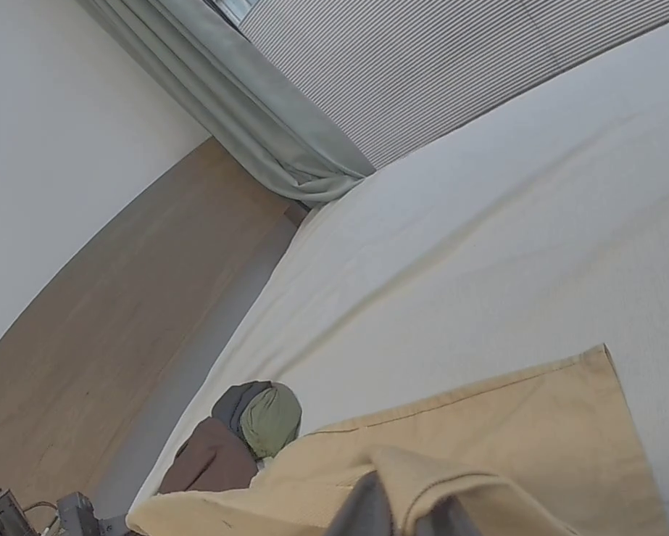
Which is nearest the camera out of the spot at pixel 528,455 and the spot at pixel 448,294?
The spot at pixel 528,455.
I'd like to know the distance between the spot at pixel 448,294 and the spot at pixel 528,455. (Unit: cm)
About 26 cm.
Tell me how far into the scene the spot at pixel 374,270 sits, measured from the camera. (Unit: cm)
About 72 cm.
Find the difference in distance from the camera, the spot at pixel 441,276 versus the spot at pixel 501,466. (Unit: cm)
About 27 cm.
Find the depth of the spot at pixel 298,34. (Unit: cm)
About 113 cm.
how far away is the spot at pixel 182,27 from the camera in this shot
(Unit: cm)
About 107 cm.
